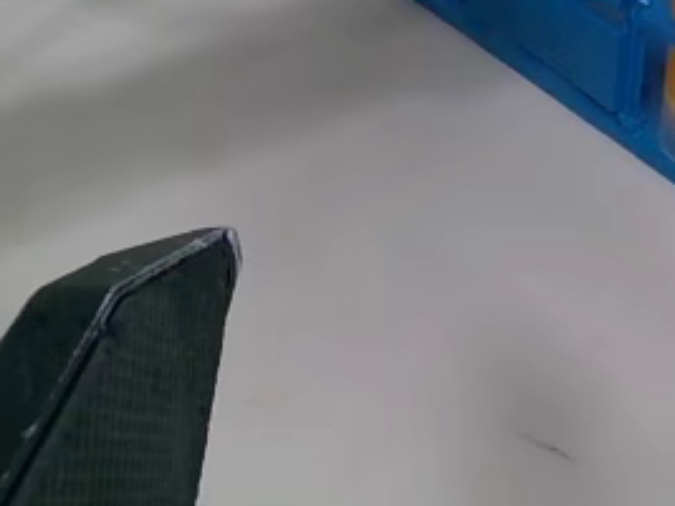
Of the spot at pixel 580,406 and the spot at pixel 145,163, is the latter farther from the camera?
Yes.
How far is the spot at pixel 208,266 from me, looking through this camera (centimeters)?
Close to 9.7 cm.
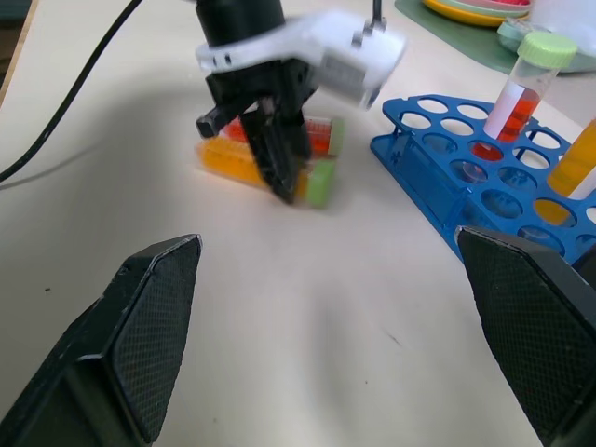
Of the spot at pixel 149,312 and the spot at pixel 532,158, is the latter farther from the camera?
Yes.
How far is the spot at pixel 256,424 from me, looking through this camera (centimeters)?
Close to 17.0 cm.
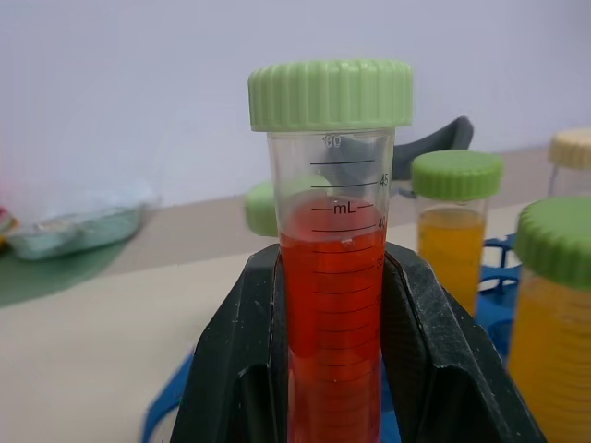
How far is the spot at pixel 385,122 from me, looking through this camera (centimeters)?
Close to 6.7 cm.
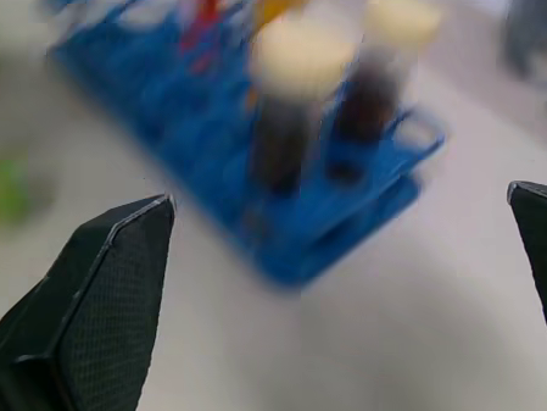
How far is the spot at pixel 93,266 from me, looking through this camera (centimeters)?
Close to 6.8 cm.
